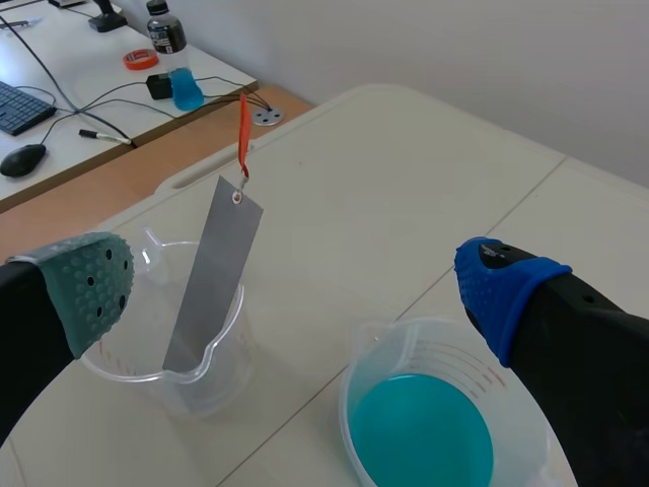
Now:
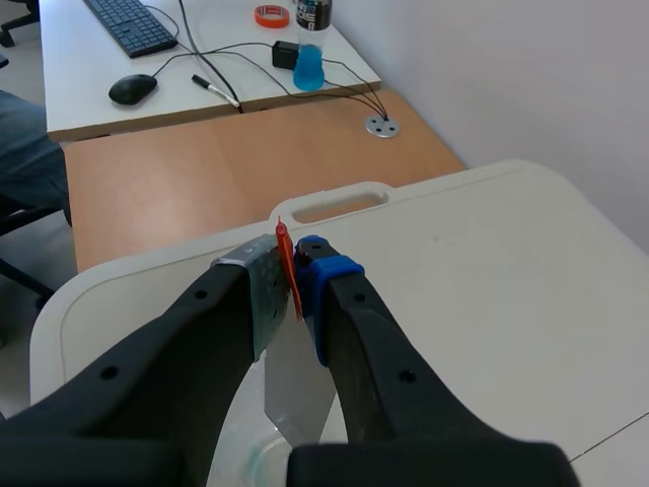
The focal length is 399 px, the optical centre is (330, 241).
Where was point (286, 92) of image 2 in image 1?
[172, 117]
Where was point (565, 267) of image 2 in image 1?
[413, 146]
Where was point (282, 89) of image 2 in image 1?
[167, 116]
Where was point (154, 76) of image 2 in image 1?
[42, 143]
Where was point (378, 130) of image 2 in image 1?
[265, 120]
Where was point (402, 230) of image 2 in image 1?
[270, 165]
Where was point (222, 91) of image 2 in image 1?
[111, 135]
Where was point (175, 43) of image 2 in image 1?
[54, 109]
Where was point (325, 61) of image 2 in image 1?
[199, 80]
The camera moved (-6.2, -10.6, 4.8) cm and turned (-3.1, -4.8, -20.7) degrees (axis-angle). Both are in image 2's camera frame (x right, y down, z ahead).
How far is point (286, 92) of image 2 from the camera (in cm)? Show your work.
Same point in image 1: (172, 117)
Lens distortion: small
Without the rotation = (172, 117) rotated by (3.1, 4.8, 20.7) degrees = (263, 54)
Shift in y = 54 - 92 = -38 px
Pixels from centre = 54 - 241 = -187 px
Depth = (focal length × move down - pixels from centre × move ahead) / shift = (399 × (-10.6) - (-187) × 4.8) / (-38) = (-4229.4 - (-897.6)) / (-38) = -3331.8 / (-38) = 87.7 cm
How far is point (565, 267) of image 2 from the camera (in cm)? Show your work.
Same point in image 1: (413, 146)
Lens distortion: small
Without the rotation = (413, 146) rotated by (3.1, 4.8, 20.7) degrees = (483, 164)
Shift in y = 164 - 267 = -103 px
Pixels from centre = 164 - 241 = -77 px
Depth = (focal length × move down - pixels from centre × move ahead) / shift = (399 × (-10.6) - (-77) × 4.8) / (-103) = (-4229.4 - (-369.6)) / (-103) = -3859.8 / (-103) = 37.5 cm
